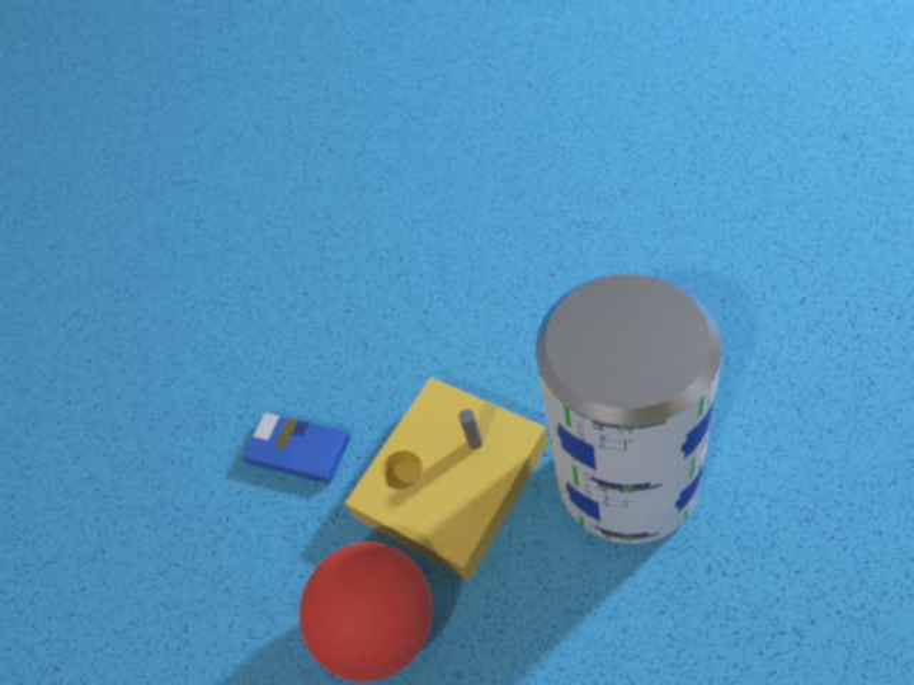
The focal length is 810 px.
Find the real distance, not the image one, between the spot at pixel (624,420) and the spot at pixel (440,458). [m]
0.138 m

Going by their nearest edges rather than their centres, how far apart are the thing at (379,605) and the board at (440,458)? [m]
0.011 m

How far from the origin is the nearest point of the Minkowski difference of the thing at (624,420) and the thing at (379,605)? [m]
0.073 m

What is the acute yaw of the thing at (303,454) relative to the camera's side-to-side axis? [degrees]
18 deg

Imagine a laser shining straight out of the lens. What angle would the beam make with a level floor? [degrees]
54 deg

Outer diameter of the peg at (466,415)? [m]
0.007 m

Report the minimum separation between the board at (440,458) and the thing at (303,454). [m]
0.022 m

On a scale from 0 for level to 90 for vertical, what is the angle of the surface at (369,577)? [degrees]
21 deg

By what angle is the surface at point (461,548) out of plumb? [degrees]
89 deg

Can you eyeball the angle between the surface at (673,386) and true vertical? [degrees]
90 deg

